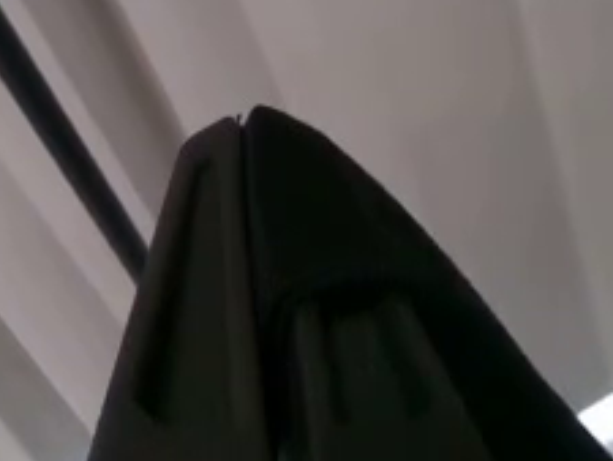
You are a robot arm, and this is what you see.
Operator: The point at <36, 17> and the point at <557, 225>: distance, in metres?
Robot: Approximately 0.644 m.
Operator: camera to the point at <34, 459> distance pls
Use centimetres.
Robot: Approximately 143.0 cm.
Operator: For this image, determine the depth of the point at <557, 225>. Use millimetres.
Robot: Approximately 1097 mm.
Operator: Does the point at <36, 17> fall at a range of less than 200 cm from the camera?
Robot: Yep.
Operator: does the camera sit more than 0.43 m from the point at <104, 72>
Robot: Yep.
